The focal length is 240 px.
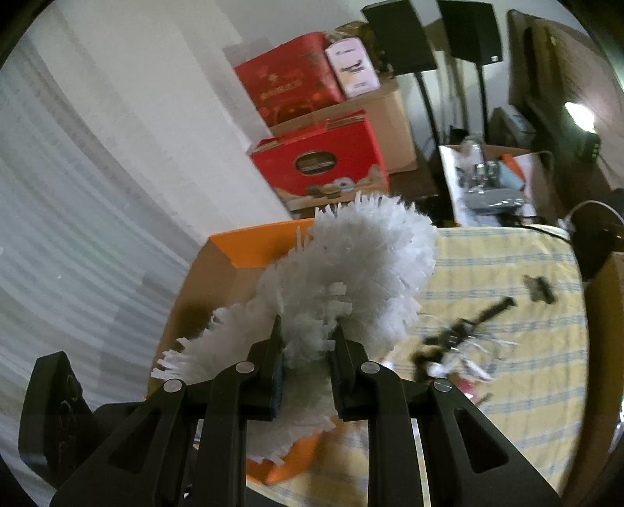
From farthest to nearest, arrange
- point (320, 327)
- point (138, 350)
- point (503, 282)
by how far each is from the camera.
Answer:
point (138, 350) → point (503, 282) → point (320, 327)

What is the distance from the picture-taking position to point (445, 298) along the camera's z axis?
0.252 meters

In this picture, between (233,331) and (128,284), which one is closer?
(233,331)

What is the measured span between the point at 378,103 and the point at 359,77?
0.309ft

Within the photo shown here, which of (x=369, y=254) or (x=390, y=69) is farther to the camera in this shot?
(x=390, y=69)

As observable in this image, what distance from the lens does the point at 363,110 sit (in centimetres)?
48.8

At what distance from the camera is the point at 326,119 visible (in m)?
0.532

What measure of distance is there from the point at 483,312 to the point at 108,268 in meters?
0.615

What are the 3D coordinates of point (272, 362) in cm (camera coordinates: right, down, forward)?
(-1.2, 3.6, 7.6)

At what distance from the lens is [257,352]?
3.30 inches

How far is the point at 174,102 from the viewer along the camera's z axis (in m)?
0.329

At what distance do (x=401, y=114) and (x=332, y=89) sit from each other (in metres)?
0.187

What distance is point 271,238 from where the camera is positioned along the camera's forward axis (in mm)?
339

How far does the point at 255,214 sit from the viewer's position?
0.552 metres

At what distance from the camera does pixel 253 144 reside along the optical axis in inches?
25.18

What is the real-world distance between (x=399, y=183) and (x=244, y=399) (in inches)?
27.33

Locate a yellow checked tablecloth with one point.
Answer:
(509, 314)

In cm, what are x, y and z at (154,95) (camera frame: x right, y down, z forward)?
(-27.3, -29.2, 28.8)
